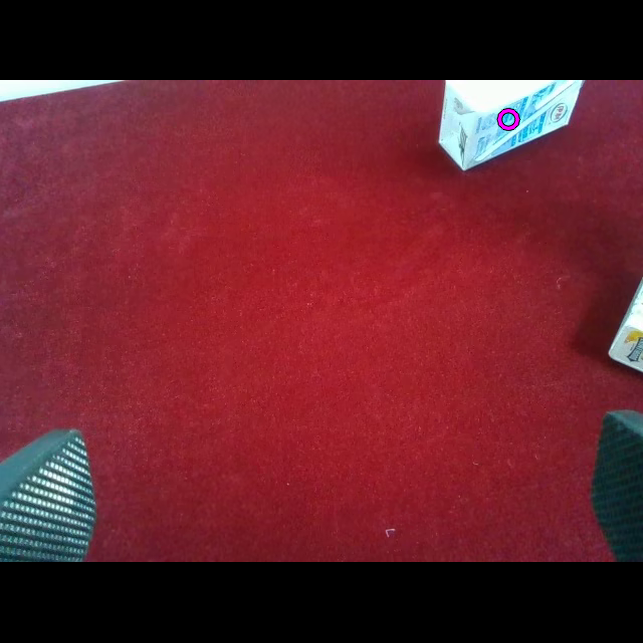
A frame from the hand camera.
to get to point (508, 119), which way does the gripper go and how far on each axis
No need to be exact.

It's 15 cm right, 3 cm up and 41 cm forward.

